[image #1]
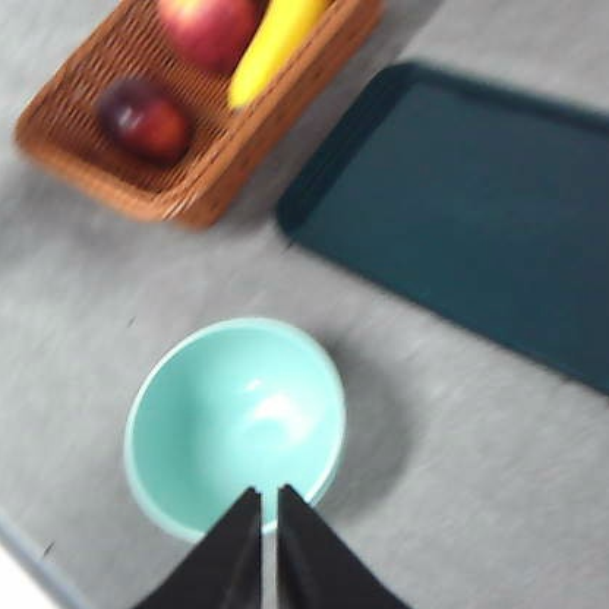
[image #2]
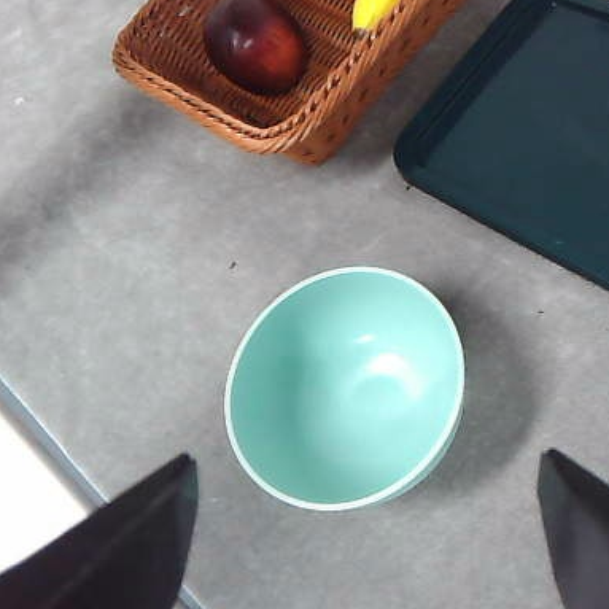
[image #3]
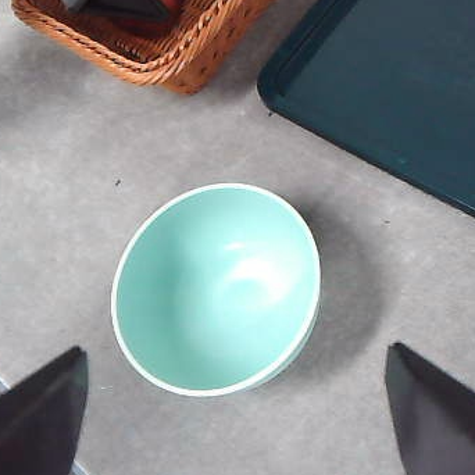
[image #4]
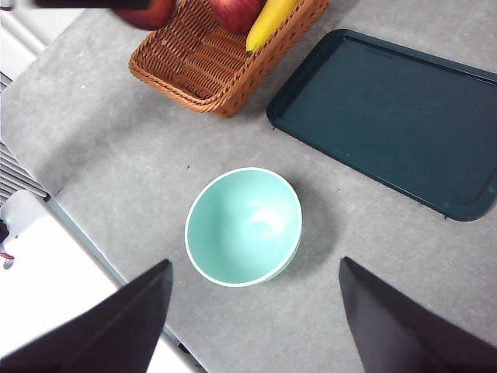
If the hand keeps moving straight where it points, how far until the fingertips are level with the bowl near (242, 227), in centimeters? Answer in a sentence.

Counting only the direction the gripper points, the bowl near (242, 227) is ahead of the jaw tips by 24.1 cm.

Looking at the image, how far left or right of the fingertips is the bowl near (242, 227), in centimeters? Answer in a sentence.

To line the gripper up with the bowl near (242, 227), it needs to move 1.4 cm to the left.

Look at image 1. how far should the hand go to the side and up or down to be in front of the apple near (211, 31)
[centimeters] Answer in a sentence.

The lateral and vertical move bringing the gripper in line with the apple near (211, 31) is 4.0 cm to the left and 11.4 cm up.

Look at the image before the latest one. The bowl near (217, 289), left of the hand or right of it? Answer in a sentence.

To reach the bowl near (217, 289), the hand has to go left.

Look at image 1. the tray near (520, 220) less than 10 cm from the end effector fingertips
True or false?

false

